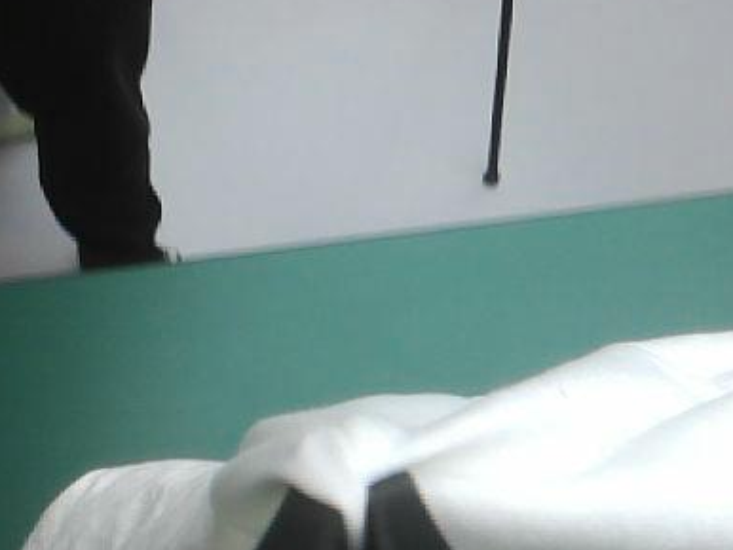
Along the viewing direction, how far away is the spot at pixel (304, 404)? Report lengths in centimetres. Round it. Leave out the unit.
51
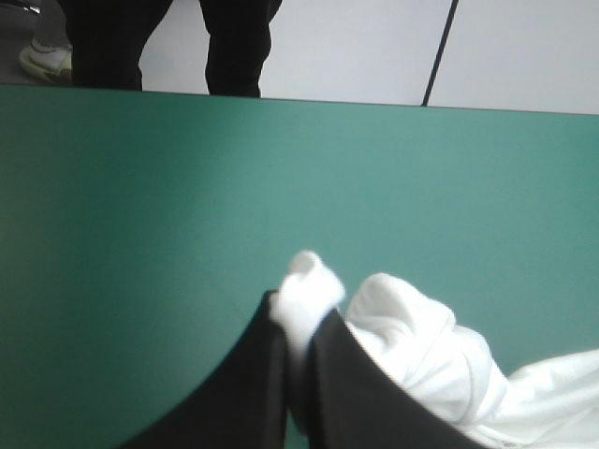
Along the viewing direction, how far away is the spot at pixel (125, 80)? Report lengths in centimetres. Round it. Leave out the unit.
90
